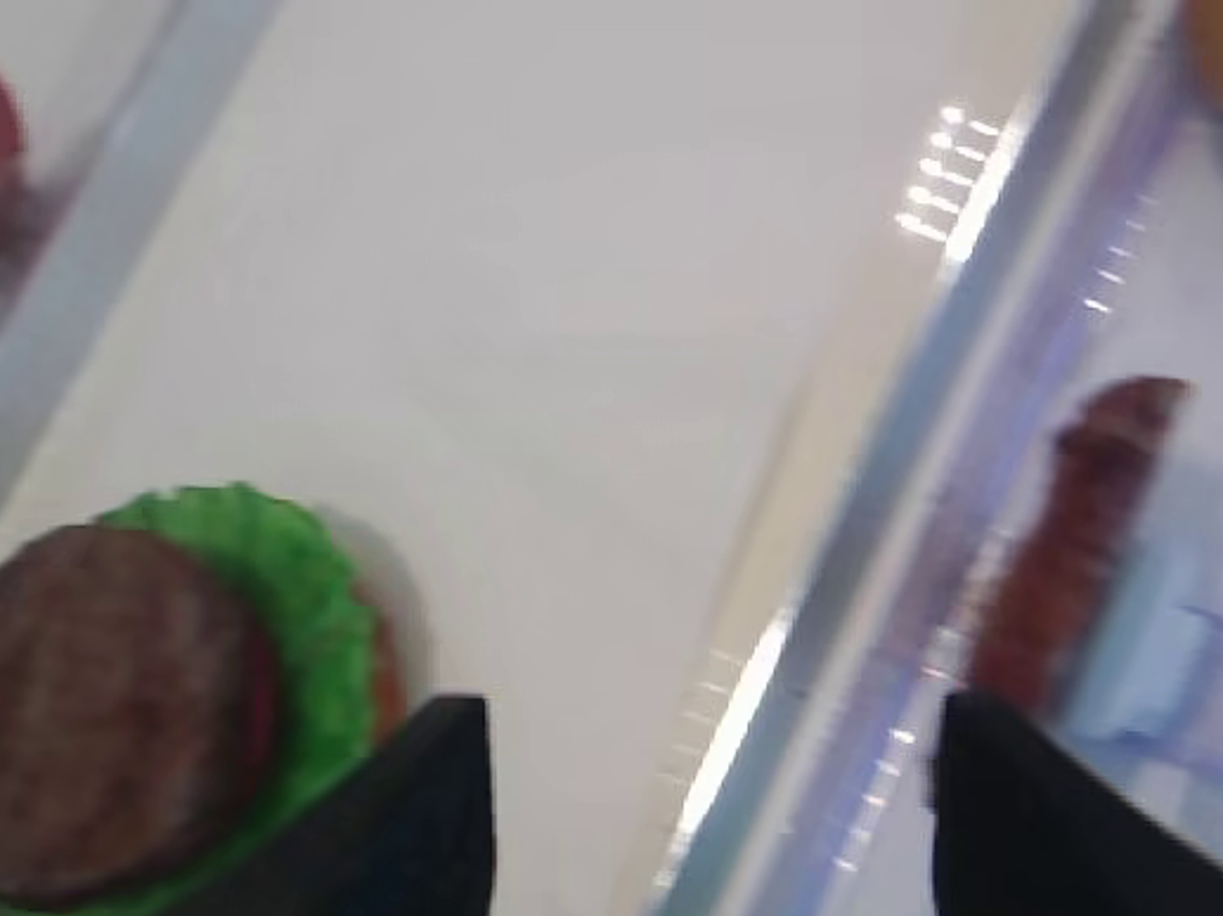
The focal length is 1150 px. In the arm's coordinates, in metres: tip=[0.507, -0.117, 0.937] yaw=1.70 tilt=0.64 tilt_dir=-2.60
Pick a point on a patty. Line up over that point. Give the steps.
Patty: pixel (112, 668)
Where the gripper would land: (897, 772)
Offset right in the image ~ -0.170 m
Offset up in the image ~ 0.022 m
Image right, in the arm's axes = (cos(yaw), sin(yaw)) = (cos(1.70), sin(1.70)) = (-0.129, 0.992)
Image up, in the arm's axes = (-sin(yaw), cos(yaw)) = (-0.992, -0.129)
Move = offset right * image right + offset up * image up = -0.170 * (-0.129, 0.992) + 0.022 * (-0.992, -0.129) = (0.000, -0.171) m
Goal = tip + move = (0.507, -0.117) + (0.000, -0.171) = (0.507, -0.288) m
Distance to move = sqrt(0.000**2 + (-0.171)**2) = 0.171 m
Lined up before the move (within 0.02 m)? 0.171 >= 0.02, so no
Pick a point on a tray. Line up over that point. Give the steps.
Tray: pixel (1195, 249)
Where the gripper would land: (897, 772)
Offset right in the image ~ 0.072 m
Offset up in the image ~ 0.120 m
Image right, in the arm's axes = (cos(yaw), sin(yaw)) = (cos(1.70), sin(1.70)) = (-0.129, 0.992)
Image up, in the arm's axes = (-sin(yaw), cos(yaw)) = (-0.992, -0.129)
Move = offset right * image right + offset up * image up = 0.072 * (-0.129, 0.992) + 0.120 * (-0.992, -0.129) = (-0.128, 0.056) m
Goal = tip + move = (0.507, -0.117) + (-0.128, 0.056) = (0.379, -0.061) m
Distance to move = sqrt((-0.128)**2 + 0.056**2) = 0.140 m
Lined up before the move (within 0.02 m)? 0.140 >= 0.02, so no
